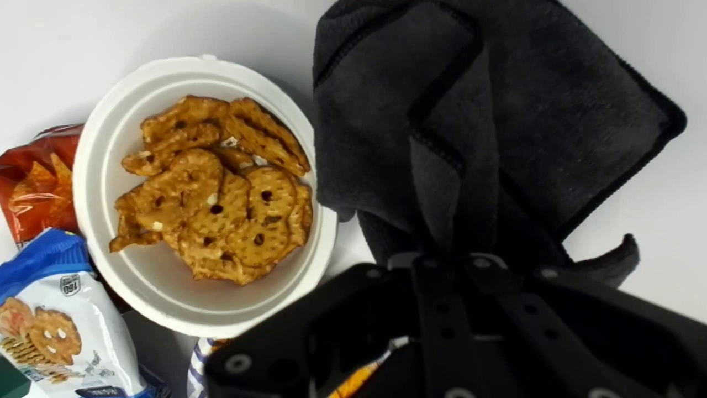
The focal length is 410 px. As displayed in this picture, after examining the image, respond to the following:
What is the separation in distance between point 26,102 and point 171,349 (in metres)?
0.213

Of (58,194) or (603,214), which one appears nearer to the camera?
(603,214)

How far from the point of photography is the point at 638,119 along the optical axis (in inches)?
7.17

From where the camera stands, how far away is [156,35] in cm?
27.5

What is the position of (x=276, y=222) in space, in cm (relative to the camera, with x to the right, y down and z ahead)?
(-4.8, 1.3, 24.6)

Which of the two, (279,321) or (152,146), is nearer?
(279,321)

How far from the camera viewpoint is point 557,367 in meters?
0.076

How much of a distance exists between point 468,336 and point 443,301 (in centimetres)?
1.4

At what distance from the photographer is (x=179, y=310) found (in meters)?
0.241

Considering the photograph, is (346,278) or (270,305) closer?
(346,278)

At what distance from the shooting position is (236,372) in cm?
8.3

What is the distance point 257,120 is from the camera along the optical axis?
234 mm

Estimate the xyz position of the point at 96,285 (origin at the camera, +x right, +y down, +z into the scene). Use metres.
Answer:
(-0.151, 0.049, 0.235)

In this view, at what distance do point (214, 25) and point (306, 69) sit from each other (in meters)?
0.069

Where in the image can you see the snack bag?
(83, 314)

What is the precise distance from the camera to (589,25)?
0.228 meters

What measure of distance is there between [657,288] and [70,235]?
34.6 cm

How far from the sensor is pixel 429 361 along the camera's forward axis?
77mm
